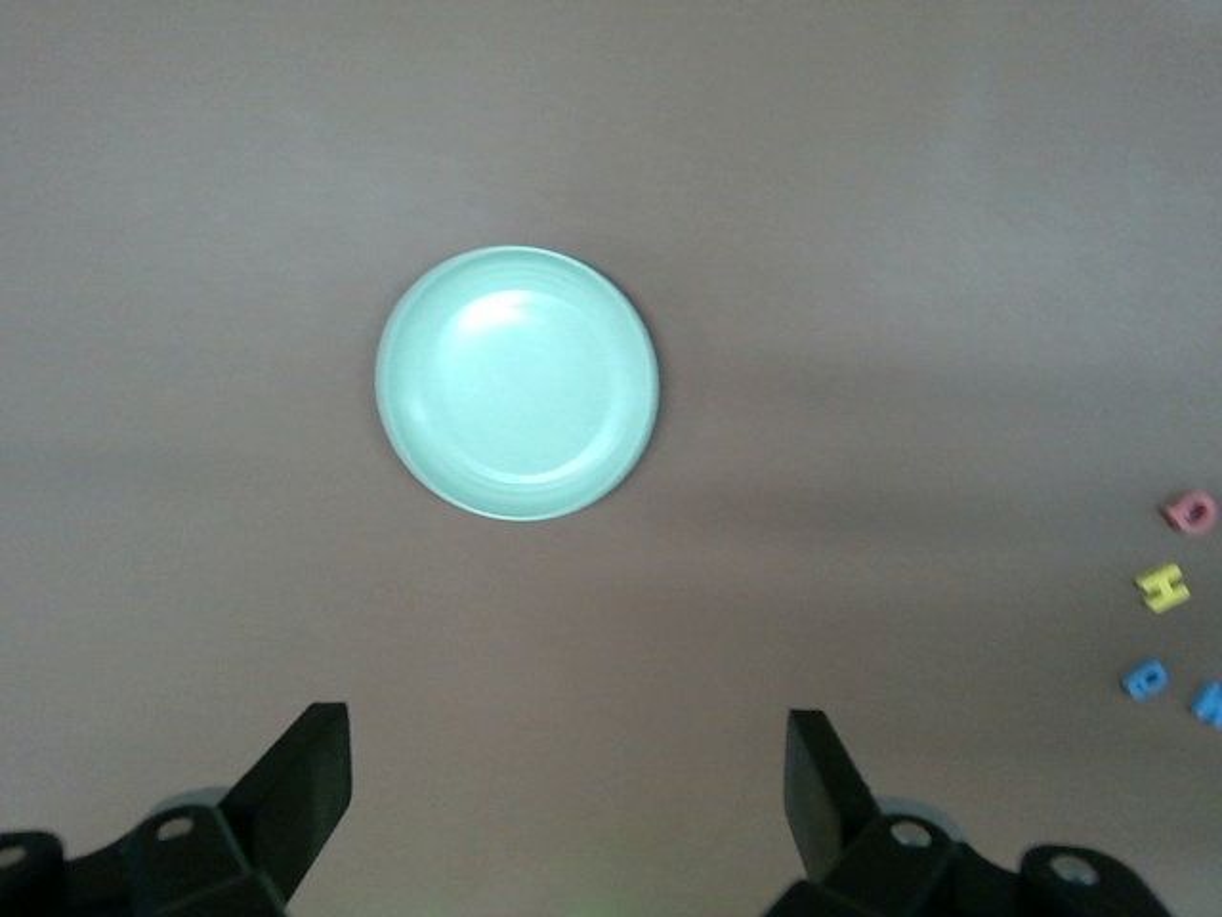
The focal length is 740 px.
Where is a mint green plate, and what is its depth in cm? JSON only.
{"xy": [520, 383], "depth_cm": 55.6}
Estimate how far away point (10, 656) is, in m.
0.599
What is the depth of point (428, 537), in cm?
58.6
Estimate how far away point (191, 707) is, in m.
0.614
